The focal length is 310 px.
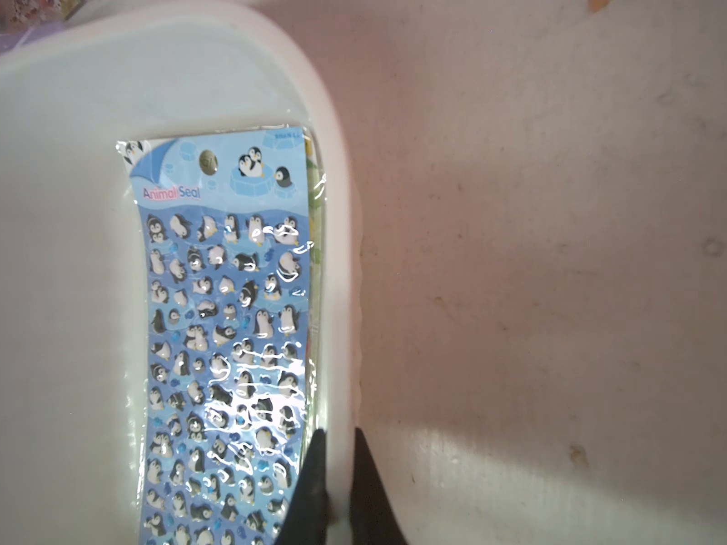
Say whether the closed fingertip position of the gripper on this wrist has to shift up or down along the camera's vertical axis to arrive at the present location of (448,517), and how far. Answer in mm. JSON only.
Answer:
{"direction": "down", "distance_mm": 41}

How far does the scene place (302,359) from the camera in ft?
0.43

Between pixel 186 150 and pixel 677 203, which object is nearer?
pixel 677 203

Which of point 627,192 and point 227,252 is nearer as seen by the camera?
point 627,192

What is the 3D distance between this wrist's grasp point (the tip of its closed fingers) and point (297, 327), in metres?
0.05

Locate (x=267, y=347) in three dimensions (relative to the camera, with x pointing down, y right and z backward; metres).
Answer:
(0.031, -0.043, -0.133)

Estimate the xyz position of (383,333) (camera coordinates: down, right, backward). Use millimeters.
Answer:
(24, 8, -130)

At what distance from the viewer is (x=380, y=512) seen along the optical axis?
0.06 meters

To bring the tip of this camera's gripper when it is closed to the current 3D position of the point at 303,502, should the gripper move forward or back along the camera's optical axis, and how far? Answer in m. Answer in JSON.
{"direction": "back", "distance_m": 0.030}

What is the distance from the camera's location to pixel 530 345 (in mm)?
115

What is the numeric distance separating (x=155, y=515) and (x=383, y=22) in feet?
0.81

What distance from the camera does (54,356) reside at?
5.16 inches

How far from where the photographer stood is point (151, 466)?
15.2cm

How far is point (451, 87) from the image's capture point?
0.12m

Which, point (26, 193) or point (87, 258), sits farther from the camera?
point (87, 258)

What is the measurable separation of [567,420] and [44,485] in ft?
0.74

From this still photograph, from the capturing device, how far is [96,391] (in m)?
0.14

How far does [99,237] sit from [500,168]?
0.604ft

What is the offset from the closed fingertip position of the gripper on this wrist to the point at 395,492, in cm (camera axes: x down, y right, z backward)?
(3.7, 2.1, -3.7)

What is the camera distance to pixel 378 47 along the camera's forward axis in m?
0.13

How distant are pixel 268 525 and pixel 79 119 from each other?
18.5 centimetres

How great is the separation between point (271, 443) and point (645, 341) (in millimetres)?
144

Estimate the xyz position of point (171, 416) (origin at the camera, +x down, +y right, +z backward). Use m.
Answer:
(0.069, -0.098, -0.147)

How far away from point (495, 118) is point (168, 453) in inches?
8.12

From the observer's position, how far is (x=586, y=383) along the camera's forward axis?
0.11 meters
